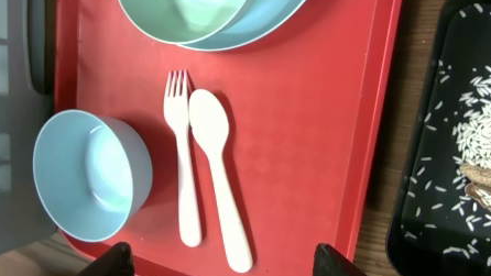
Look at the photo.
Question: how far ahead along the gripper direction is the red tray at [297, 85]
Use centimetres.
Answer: 18.9 cm

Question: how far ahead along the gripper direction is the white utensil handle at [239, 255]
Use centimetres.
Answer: 15.8 cm

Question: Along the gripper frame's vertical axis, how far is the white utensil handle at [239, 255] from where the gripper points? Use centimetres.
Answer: down: 15.1 cm

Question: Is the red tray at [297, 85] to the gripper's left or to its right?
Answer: right

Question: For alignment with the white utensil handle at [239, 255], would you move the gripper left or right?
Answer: right

